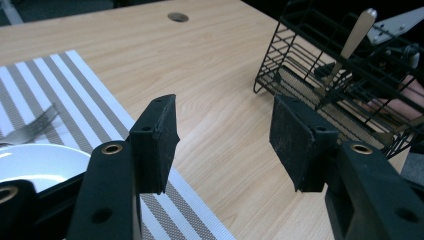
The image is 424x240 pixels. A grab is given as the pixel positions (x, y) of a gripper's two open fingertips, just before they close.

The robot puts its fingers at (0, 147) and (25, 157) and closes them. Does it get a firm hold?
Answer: No

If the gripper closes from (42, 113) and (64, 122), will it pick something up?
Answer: Yes

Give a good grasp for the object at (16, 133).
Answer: [[34, 114], [58, 132]]

